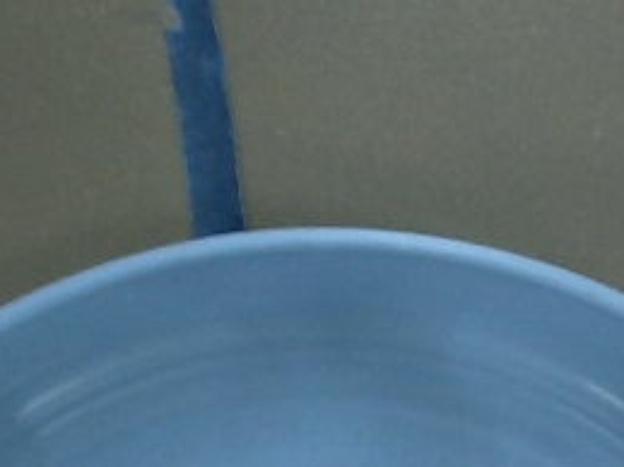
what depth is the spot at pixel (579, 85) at 7.9 inches
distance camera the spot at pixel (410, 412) 7.2 inches
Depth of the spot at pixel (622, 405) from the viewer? 7.0 inches
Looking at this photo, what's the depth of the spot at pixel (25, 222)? 7.5 inches
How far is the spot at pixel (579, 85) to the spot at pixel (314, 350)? 2.7 inches
